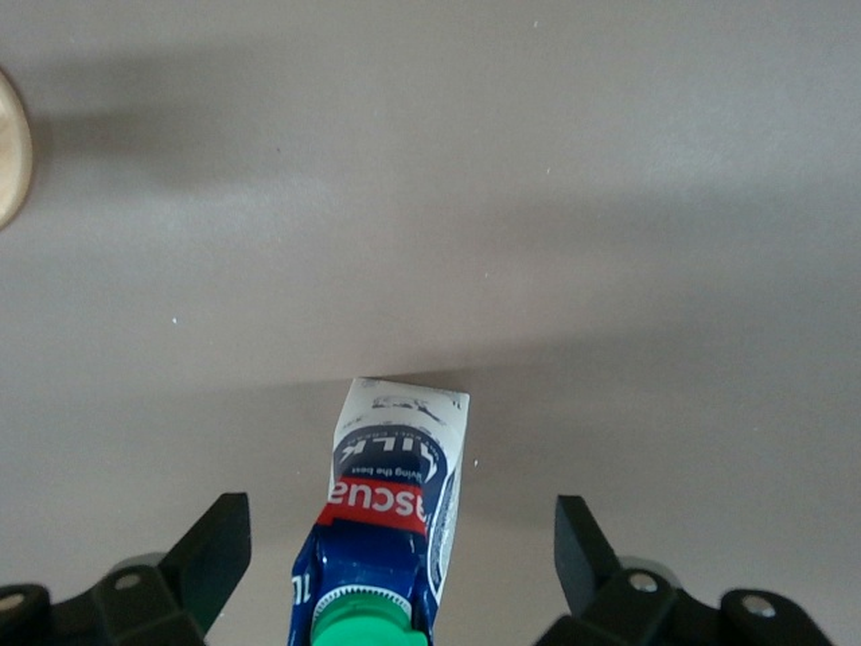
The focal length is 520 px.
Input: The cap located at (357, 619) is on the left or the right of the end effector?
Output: Left
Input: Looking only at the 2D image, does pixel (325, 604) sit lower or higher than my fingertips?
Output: Lower
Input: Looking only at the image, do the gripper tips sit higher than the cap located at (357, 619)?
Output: Yes
